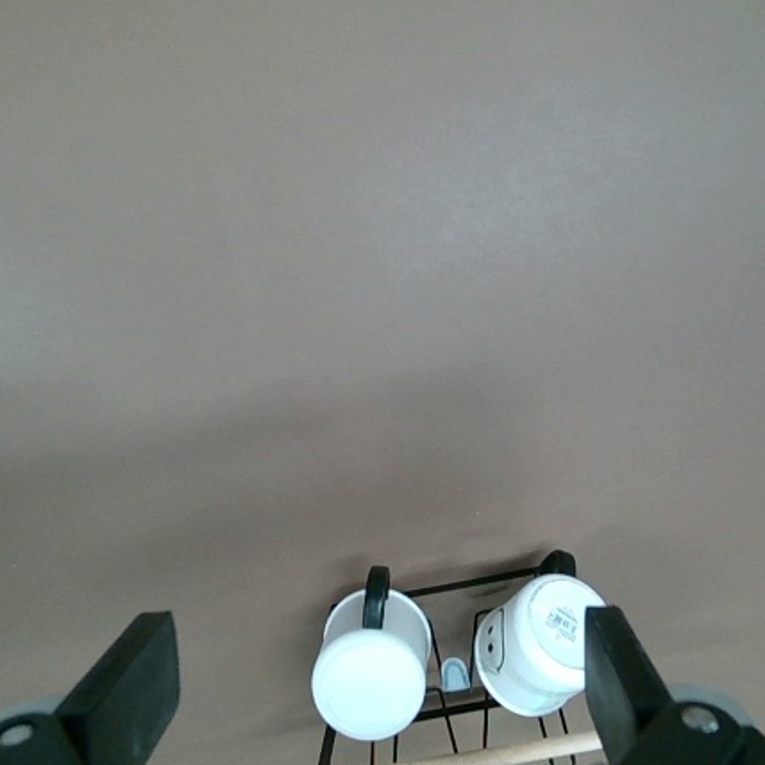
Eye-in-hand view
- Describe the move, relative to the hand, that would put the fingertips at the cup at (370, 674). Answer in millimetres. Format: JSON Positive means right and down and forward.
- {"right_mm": -29, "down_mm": 206, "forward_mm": 325}
